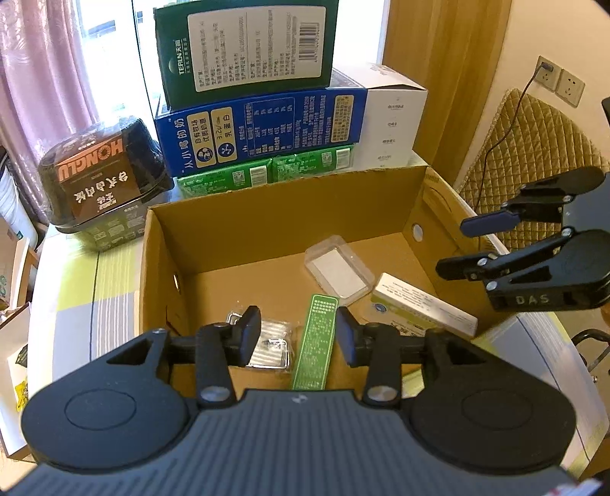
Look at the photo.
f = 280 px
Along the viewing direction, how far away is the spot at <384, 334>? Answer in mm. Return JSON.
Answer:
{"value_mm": 94}
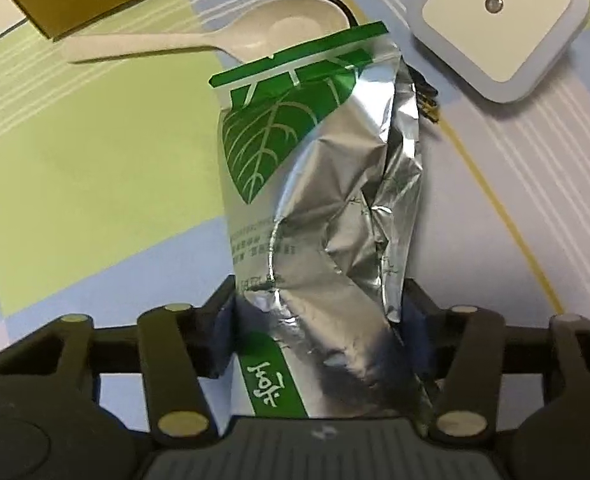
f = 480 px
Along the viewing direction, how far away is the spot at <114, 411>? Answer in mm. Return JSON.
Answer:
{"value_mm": 174}
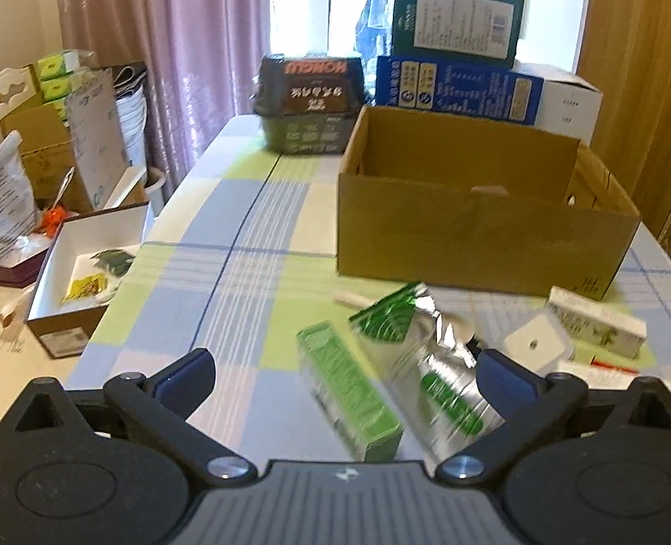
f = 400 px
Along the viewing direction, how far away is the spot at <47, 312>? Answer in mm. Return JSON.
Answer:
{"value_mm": 664}
